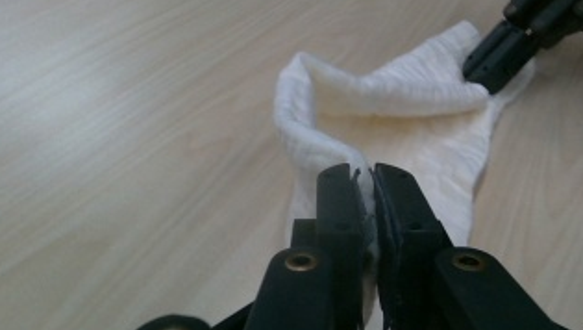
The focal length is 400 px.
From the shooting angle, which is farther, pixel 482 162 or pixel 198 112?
pixel 198 112

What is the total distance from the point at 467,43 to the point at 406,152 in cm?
10.7

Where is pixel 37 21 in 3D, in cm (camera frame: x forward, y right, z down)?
(30.9, -18.4, -10.4)

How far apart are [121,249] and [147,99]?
4.05 inches

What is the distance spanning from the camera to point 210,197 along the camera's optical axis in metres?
0.206

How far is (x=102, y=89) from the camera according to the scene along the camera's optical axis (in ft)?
0.852

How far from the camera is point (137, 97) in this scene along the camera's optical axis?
255 mm

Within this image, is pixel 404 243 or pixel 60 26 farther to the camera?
pixel 60 26

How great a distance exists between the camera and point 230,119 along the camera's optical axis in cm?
24.1

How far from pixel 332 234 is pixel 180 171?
159 millimetres

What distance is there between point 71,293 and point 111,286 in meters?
0.016

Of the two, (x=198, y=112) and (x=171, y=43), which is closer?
(x=198, y=112)

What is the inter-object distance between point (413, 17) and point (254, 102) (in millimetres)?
158

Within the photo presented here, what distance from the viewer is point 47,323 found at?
16.8 centimetres

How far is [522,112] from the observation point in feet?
0.800

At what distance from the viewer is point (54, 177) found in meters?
0.215

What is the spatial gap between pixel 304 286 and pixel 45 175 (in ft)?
0.659

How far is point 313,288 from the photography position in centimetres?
6.2

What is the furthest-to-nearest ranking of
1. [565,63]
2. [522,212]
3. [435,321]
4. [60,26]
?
[60,26], [565,63], [522,212], [435,321]

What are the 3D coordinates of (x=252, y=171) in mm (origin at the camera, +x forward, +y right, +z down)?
(216, -20, 4)

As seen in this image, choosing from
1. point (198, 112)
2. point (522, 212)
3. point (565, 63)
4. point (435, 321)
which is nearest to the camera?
point (435, 321)

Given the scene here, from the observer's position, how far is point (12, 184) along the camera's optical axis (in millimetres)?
212

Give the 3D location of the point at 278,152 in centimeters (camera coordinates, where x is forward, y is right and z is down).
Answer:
(22.4, -0.7, -0.7)
